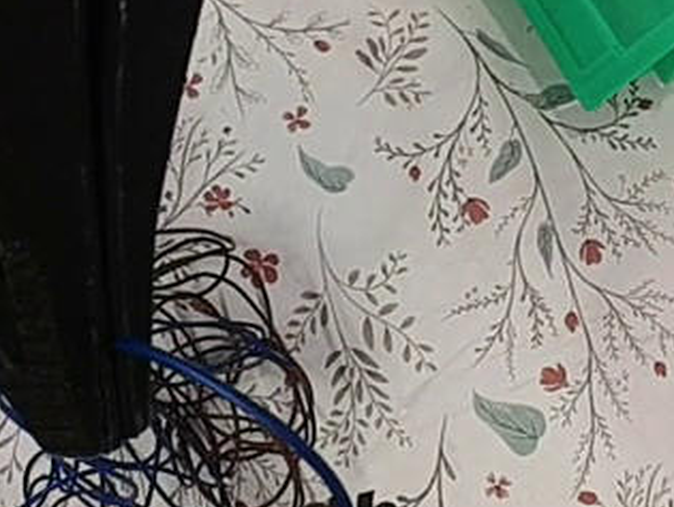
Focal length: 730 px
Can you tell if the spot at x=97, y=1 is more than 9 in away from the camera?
no

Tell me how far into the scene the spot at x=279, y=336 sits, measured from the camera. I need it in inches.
11.6 in

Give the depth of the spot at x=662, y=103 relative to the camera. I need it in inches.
12.3 in

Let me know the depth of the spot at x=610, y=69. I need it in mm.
271 mm

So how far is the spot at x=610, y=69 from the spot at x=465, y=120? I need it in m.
0.071 m

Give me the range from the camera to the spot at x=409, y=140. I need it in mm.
314 mm

